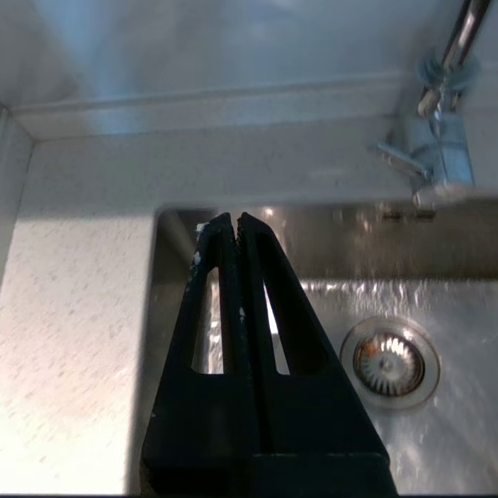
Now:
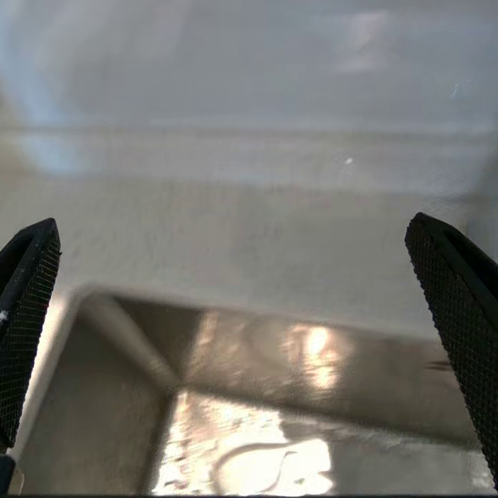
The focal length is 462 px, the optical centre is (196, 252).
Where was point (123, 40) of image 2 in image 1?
[174, 39]
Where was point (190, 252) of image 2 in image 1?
[228, 173]
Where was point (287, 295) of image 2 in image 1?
[295, 189]
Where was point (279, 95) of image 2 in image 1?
[274, 63]
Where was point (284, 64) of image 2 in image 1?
[277, 44]
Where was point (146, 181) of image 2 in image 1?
[183, 131]
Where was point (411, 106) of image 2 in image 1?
[355, 61]
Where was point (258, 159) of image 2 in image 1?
[260, 105]
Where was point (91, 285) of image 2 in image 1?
[166, 204]
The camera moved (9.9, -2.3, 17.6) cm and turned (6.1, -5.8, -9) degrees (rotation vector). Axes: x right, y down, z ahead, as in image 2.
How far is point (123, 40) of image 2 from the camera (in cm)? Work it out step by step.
Same point in image 1: (174, 39)
Lens distortion: small
Corrected for the turn = (174, 39) rotated by (-6.1, 5.8, 9) degrees = (249, 98)
Parallax in x = 249 - 123 = 126 px
Pixels from centre = 249 - 196 = 53 px
Depth = (focal length · move right - pixels from centre · move ahead) / parallax = (462 · 9.9 - 53 · 17.6) / 126 = (4573.8 - 932.8) / 126 = 3641 / 126 = 28.9 cm
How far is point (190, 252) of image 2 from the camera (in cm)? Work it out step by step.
Same point in image 1: (228, 173)
Lens distortion: small
Corrected for the turn = (228, 173) rotated by (-6.1, 5.8, 9) degrees = (283, 232)
Parallax in x = 283 - 190 = 93 px
Pixels from centre = 283 - 196 = 87 px
Depth = (focal length · move right - pixels from centre · move ahead) / parallax = (462 · 9.9 - 87 · 17.6) / 93 = (4573.8 - 1531.2) / 93 = 3042.6 / 93 = 32.7 cm
